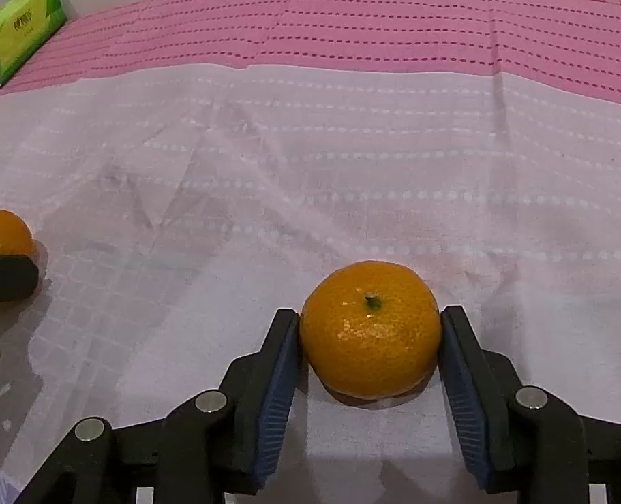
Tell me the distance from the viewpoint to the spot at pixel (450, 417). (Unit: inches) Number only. 4
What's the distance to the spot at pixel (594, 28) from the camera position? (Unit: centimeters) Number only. 21
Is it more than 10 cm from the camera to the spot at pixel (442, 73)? yes
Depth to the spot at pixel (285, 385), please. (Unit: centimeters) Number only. 10
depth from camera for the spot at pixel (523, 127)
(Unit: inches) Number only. 6
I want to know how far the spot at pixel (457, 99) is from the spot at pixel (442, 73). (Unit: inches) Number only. 1
